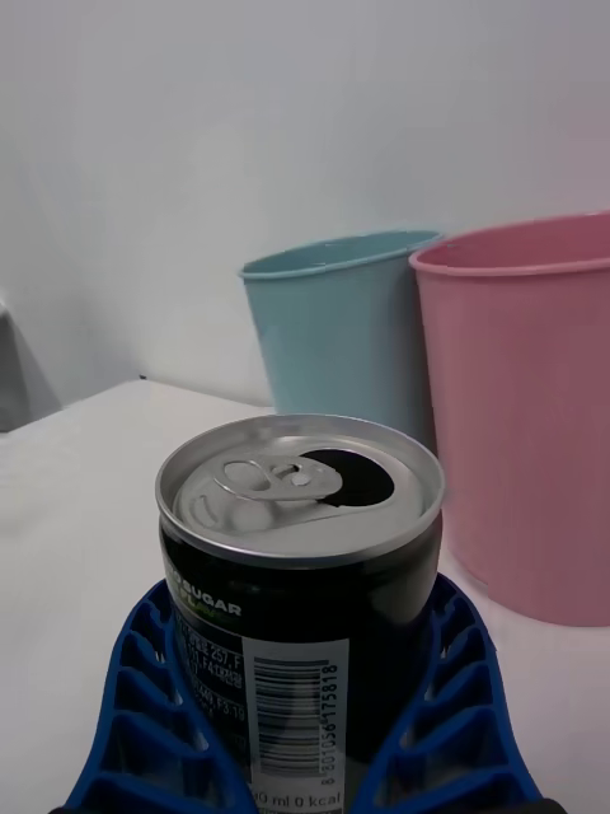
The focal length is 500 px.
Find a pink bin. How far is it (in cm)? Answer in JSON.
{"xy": [520, 344], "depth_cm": 24.4}
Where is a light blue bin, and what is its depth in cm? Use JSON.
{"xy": [343, 326], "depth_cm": 35.0}
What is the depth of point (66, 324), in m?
1.120
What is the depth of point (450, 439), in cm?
31.6
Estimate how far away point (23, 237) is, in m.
1.082
